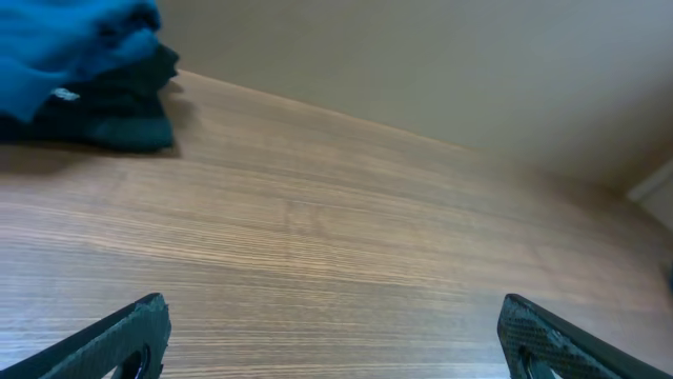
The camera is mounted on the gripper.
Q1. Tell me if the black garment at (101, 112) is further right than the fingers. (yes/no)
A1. No

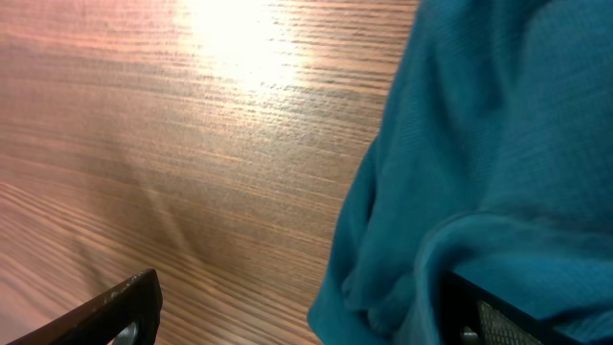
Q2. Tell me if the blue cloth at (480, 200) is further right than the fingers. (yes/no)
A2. Yes

